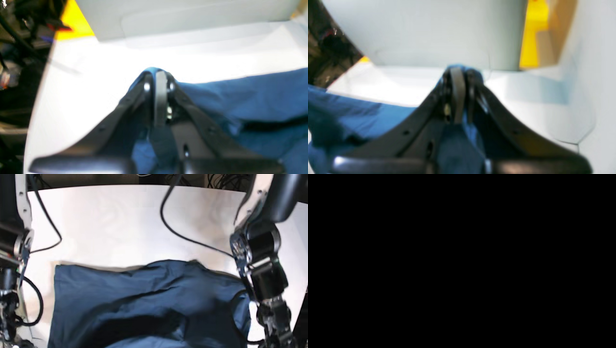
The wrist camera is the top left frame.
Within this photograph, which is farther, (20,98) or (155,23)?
(20,98)

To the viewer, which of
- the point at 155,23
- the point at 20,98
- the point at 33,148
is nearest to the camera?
the point at 33,148

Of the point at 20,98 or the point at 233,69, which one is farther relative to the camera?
the point at 20,98

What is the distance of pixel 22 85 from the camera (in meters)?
0.719

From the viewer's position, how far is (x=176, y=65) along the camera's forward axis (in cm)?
43.7

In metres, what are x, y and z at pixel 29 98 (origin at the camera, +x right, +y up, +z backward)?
(-0.671, -0.052, -0.680)

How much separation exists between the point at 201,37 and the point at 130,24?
26.9 centimetres

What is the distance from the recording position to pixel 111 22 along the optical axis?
46.9 centimetres

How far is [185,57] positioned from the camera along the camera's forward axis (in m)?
0.448

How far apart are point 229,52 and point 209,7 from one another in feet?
0.563

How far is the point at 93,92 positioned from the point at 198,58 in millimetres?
360

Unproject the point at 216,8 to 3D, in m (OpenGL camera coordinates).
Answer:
(0.208, 0.276, -0.453)

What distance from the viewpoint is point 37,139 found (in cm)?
35.5

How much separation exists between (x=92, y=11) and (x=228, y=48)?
479 millimetres

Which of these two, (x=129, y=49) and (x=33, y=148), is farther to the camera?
(x=129, y=49)

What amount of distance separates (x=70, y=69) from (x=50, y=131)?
0.213m

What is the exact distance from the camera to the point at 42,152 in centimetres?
33.9

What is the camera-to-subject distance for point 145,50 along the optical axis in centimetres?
47.5

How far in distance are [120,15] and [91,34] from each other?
0.167 m

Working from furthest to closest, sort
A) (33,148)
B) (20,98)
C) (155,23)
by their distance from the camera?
(20,98) > (155,23) > (33,148)

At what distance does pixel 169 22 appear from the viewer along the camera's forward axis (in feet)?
1.569

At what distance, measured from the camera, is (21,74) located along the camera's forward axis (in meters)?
0.748

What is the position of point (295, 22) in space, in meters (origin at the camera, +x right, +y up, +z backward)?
(0.532, 0.251, -0.488)
